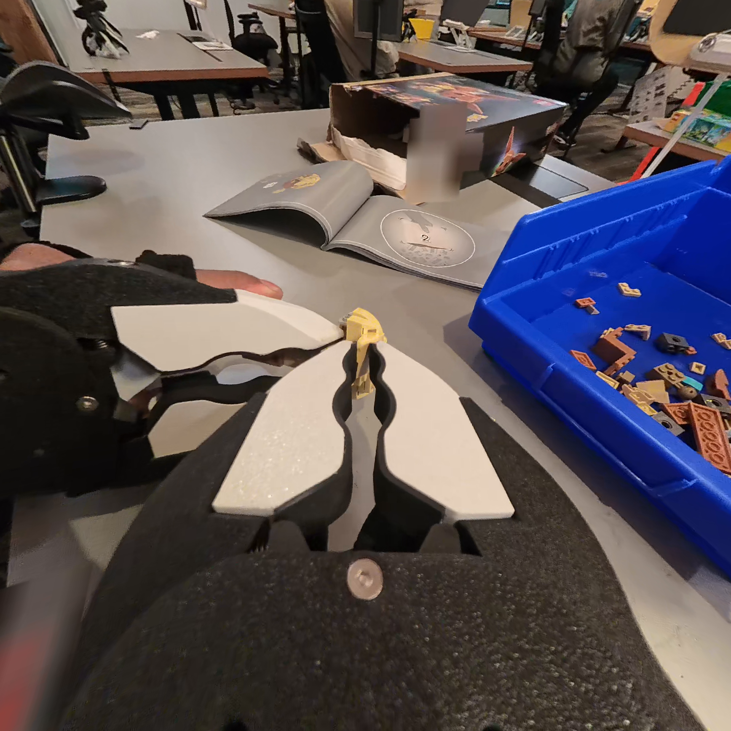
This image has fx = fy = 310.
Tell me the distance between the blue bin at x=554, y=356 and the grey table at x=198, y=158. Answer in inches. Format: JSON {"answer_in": 21.8}
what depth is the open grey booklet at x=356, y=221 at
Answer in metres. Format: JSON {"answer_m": 0.347}
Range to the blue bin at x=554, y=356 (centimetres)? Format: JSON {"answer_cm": 18.1}
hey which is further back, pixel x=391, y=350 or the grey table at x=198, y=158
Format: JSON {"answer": "grey table at x=198, y=158"}
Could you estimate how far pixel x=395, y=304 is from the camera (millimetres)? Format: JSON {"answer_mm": 281}
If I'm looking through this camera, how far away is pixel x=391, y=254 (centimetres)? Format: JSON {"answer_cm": 31.4}
